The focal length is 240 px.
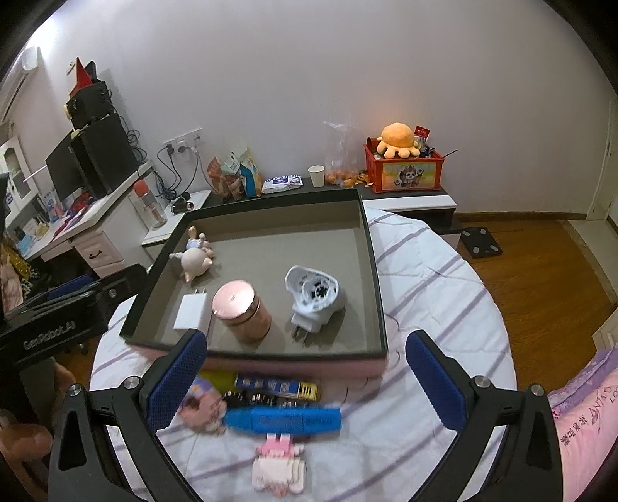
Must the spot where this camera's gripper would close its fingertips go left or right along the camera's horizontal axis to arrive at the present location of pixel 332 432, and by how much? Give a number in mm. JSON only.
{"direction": "right", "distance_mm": 23}

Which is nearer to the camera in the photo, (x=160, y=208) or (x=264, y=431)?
(x=264, y=431)

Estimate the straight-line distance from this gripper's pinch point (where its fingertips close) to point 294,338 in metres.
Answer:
0.119

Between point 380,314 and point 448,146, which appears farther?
point 448,146

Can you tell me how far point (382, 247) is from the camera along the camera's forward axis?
1.008ft

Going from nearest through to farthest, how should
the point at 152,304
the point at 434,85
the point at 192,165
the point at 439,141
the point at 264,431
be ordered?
1. the point at 264,431
2. the point at 152,304
3. the point at 434,85
4. the point at 439,141
5. the point at 192,165

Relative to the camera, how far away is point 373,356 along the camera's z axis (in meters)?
0.165

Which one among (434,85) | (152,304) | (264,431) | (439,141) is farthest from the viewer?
(439,141)

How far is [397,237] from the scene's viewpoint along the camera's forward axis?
1.033 feet

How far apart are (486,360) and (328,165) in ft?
3.429

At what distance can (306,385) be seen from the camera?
0.626ft

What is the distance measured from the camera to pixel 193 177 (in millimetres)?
1147

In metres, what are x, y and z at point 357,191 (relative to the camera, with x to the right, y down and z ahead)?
(0.073, -0.100, 0.310)

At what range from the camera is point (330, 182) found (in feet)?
3.514

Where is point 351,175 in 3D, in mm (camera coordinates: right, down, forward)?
(218, -412, 1038)

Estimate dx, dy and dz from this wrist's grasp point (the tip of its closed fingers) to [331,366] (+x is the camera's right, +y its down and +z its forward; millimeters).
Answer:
(21, 45, 49)

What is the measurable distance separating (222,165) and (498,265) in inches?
64.79

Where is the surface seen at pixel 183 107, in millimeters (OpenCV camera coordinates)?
(-597, -776, 874)

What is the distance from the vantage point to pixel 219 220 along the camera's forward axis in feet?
1.204

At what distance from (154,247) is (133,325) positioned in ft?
3.127

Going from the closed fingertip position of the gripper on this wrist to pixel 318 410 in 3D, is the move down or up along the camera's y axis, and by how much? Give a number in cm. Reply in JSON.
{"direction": "down", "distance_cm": 8.1}

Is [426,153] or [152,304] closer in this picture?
[152,304]

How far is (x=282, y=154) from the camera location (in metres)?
1.084

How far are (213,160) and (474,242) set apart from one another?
154.6 centimetres

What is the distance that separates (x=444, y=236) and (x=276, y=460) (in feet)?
3.523

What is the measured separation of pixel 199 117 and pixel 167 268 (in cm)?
100.3

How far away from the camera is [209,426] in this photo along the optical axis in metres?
0.174
